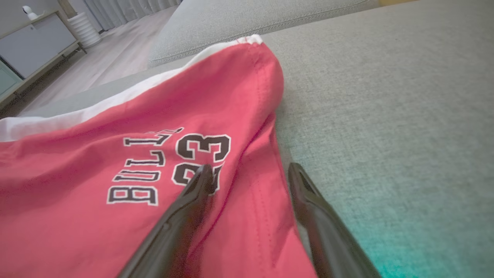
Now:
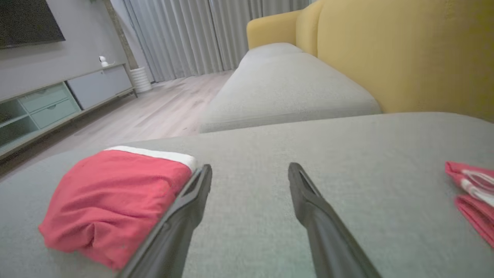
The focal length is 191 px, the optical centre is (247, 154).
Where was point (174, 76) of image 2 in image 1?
[125, 19]
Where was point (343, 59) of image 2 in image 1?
out of view
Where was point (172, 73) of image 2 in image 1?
[121, 15]
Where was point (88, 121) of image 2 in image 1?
[37, 91]
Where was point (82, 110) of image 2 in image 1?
[24, 79]
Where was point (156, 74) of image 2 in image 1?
[102, 20]
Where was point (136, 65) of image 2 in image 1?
[74, 12]
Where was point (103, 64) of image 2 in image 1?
[31, 16]
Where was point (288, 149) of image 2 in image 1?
hidden
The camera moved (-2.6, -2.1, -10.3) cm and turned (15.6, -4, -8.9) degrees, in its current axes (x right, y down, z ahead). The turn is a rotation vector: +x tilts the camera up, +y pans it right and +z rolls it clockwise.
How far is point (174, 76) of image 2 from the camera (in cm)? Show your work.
In image 1: (125, 19)
Lens distortion: too large to triangulate
Depth by eye ~ 361.4 cm
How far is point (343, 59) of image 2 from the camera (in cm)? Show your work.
In image 1: out of view, so can't triangulate
Depth by eye ~ 82.6 cm
